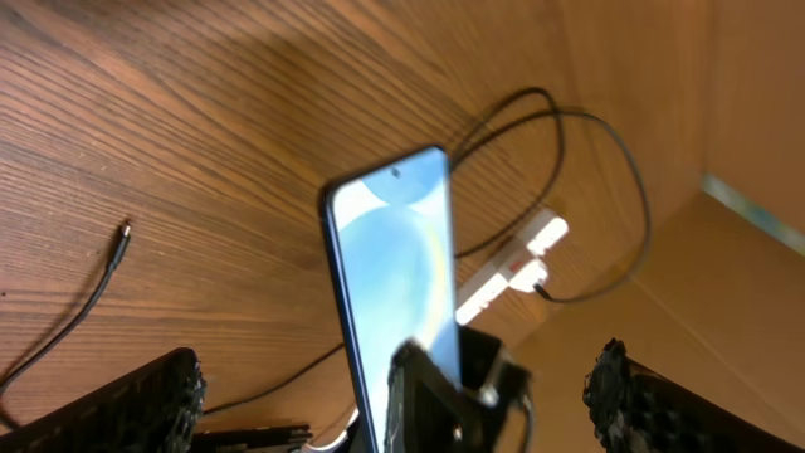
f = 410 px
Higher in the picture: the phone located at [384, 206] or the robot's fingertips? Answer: the phone located at [384, 206]
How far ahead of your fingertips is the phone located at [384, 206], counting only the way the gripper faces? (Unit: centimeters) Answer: 8.8 centimeters
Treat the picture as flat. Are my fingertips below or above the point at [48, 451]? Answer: above
